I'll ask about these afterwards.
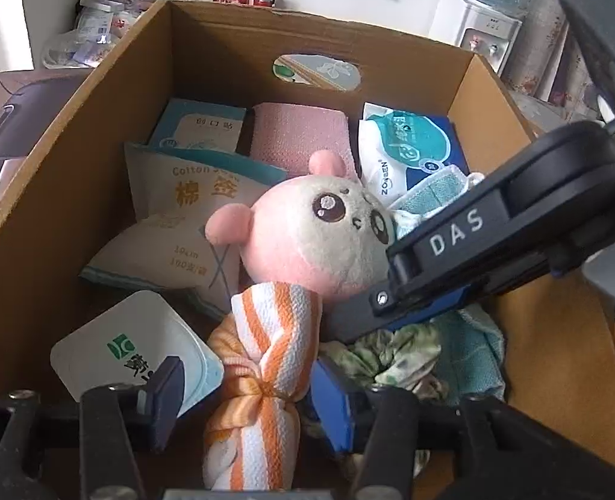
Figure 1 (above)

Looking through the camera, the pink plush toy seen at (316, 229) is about twenty-three centimetres away.
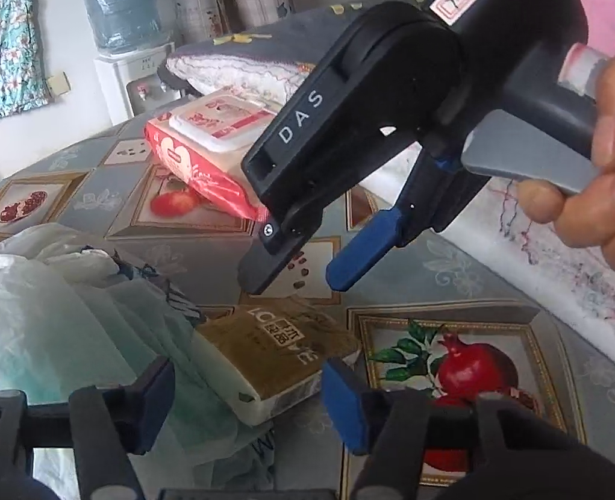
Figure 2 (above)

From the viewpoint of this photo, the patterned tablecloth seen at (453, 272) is twenty-nine centimetres away.
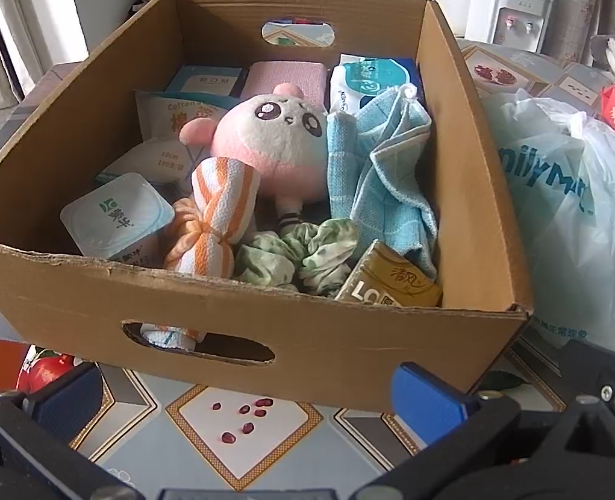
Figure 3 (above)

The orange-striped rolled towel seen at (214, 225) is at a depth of twenty-eight centimetres.
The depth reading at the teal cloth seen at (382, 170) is thirty centimetres.
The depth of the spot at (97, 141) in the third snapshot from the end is twenty-five centimetres.
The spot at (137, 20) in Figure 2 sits one hundred forty centimetres from the camera.
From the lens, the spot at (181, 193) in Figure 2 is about forty-three centimetres away.
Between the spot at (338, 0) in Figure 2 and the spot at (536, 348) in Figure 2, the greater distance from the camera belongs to the spot at (338, 0) in Figure 2.
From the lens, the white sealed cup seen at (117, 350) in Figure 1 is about nineteen centimetres away.
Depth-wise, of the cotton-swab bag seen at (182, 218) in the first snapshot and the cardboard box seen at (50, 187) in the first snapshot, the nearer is the cardboard box.
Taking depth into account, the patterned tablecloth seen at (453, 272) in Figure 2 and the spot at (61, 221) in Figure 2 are thirty-eight centimetres apart.
